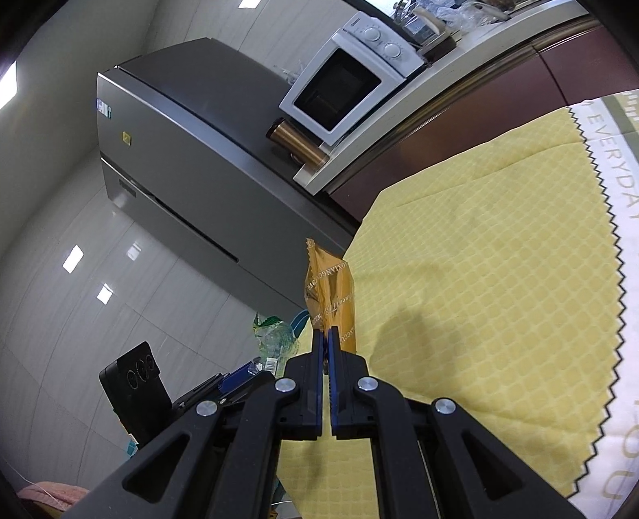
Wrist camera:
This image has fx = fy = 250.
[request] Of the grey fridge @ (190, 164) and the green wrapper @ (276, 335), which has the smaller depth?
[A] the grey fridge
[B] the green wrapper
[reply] B
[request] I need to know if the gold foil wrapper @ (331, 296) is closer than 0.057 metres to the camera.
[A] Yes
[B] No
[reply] B
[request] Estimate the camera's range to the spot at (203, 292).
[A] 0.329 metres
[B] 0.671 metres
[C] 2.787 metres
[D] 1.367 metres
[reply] D
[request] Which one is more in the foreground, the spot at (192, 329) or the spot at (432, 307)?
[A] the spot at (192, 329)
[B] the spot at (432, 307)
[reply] B
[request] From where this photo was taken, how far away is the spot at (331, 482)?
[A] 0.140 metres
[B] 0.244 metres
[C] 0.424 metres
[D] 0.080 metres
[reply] A
